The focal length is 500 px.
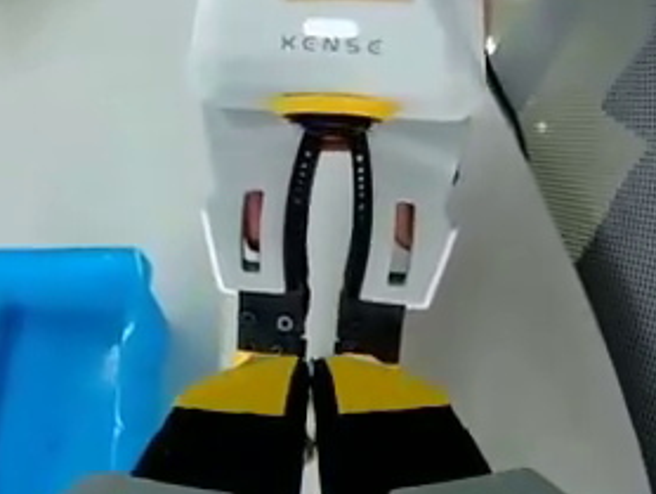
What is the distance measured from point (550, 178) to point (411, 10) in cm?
28.0

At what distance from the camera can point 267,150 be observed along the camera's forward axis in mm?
153

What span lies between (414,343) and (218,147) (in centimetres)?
14.3

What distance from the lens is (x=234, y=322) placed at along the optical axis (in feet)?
0.826

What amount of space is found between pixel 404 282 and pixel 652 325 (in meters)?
0.177

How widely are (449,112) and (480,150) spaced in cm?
21.4

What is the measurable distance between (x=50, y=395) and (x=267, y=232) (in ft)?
0.527

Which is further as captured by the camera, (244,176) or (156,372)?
(156,372)

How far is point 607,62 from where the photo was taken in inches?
10.95

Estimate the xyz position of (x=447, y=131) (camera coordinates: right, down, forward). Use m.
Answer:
(0.037, -0.035, 0.148)

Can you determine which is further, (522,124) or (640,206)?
(522,124)

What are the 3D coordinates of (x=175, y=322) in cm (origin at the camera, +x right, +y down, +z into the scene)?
(-7.8, 4.2, 25.1)

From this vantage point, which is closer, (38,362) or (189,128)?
(38,362)

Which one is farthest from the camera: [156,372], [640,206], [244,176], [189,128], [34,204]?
[189,128]

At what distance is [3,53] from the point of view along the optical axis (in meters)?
0.404

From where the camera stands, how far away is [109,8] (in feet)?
1.452

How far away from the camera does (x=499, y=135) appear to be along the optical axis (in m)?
0.322

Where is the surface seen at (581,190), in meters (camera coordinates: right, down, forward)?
(0.167, -0.030, 0.299)

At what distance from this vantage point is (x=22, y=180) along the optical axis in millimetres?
306

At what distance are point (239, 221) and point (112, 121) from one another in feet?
0.779

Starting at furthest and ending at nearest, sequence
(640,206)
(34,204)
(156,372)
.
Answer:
(34,204) → (640,206) → (156,372)

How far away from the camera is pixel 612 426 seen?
0.685 ft

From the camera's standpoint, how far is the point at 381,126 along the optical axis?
0.490 ft
